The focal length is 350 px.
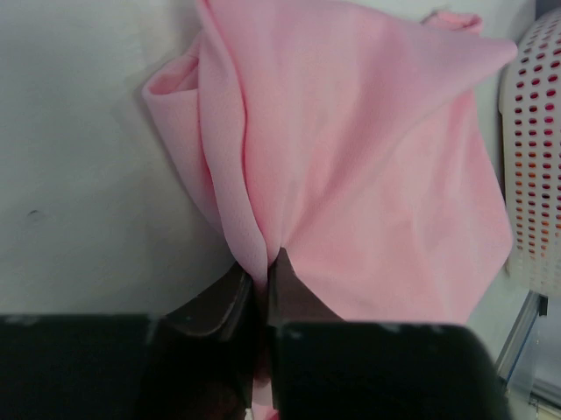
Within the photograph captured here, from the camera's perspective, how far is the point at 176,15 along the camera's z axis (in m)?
0.12

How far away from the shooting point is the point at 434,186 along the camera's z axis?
0.24 metres

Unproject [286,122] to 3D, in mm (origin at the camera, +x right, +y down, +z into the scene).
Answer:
(3, -36, 137)

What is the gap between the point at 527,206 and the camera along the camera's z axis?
35.3 cm

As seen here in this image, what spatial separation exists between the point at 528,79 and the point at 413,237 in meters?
0.21

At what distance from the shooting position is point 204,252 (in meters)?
0.14

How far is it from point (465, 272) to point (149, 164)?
0.791 ft

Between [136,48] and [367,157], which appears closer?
[136,48]

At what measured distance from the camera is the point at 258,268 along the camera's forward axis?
12.0cm

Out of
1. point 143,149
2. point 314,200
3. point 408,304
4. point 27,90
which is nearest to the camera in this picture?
point 27,90

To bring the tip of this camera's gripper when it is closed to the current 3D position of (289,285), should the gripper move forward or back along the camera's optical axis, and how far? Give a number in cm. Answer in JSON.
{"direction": "back", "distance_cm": 5.2}

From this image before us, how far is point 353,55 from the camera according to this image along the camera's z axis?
16.6cm

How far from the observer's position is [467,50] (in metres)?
0.21

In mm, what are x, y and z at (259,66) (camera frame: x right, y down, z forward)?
(-7, -54, 127)

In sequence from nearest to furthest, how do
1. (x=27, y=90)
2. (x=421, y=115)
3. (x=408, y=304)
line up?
(x=27, y=90)
(x=421, y=115)
(x=408, y=304)

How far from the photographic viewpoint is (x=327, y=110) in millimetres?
159

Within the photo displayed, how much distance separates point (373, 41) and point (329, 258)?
0.11 metres

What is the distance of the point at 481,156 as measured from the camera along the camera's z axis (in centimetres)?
26.3

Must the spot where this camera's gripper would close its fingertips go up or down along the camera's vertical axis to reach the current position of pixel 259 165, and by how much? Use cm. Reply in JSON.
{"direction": "up", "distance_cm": 3.5}

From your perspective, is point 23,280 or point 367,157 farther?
point 367,157

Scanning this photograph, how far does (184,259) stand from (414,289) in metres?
0.15

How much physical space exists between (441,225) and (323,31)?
0.518 ft

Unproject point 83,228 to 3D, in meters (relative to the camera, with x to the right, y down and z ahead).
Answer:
(-0.061, 0.005, 0.107)

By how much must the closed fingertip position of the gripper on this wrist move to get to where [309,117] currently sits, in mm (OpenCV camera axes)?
(19, -60, 3)

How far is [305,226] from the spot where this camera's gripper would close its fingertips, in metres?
0.02

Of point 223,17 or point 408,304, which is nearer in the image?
point 223,17

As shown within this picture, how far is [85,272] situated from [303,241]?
0.09 metres
